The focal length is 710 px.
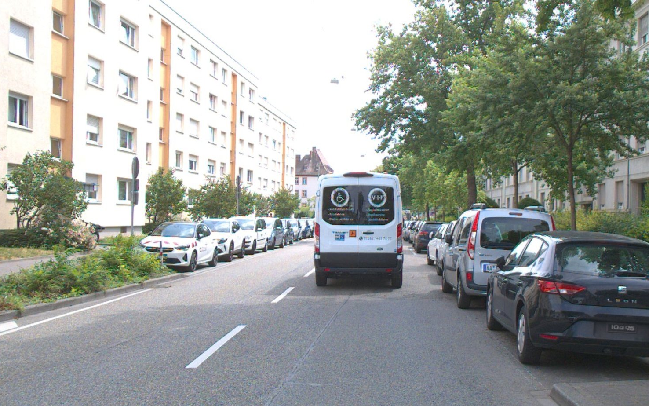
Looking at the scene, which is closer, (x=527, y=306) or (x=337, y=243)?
(x=527, y=306)

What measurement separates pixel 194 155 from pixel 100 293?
44559 millimetres

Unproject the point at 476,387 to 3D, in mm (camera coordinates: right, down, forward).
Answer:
(1370, 1588, 6349)

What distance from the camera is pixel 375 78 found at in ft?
176

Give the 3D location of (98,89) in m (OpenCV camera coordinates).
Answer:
(-11.34, -5.46, 36.07)

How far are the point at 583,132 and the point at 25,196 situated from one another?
20.7 meters

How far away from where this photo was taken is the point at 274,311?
11.7m

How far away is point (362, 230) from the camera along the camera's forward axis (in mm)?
14845

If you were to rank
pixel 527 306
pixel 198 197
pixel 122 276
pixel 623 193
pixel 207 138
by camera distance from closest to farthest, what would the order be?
pixel 527 306, pixel 122 276, pixel 623 193, pixel 198 197, pixel 207 138

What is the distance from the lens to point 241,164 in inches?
2875

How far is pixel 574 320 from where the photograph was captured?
7.10 metres

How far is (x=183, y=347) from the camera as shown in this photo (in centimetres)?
826

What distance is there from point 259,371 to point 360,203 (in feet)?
28.0

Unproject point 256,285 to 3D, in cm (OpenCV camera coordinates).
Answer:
(-158, 183, 1649)

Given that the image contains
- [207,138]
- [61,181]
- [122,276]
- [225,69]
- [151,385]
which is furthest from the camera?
[225,69]

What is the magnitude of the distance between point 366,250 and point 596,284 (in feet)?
26.1

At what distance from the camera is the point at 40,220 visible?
88.4 ft

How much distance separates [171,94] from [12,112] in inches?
942

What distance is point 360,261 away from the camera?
49.1 ft

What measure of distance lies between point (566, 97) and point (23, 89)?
835 inches

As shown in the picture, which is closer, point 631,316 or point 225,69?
point 631,316

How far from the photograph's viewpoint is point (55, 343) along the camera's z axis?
8820 millimetres

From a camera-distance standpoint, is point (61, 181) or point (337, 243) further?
point (61, 181)
